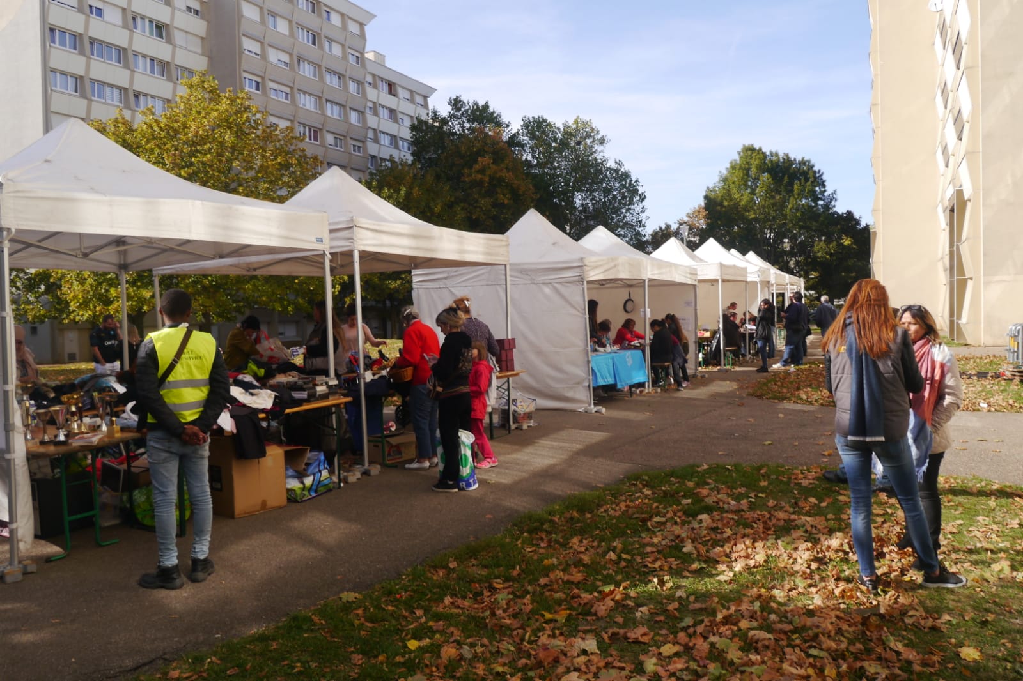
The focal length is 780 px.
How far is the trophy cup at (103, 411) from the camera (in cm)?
618.4
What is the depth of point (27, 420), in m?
5.906
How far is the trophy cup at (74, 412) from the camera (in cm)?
584.8
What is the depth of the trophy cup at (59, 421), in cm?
566.8
